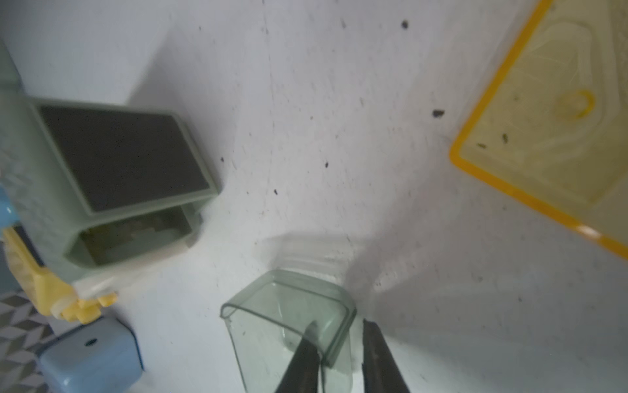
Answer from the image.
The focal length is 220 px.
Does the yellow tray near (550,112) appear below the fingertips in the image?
No.
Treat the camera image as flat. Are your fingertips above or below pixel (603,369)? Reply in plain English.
In the camera image, the fingertips are above pixel (603,369).
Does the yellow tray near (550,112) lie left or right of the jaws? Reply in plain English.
From what I can see, right.
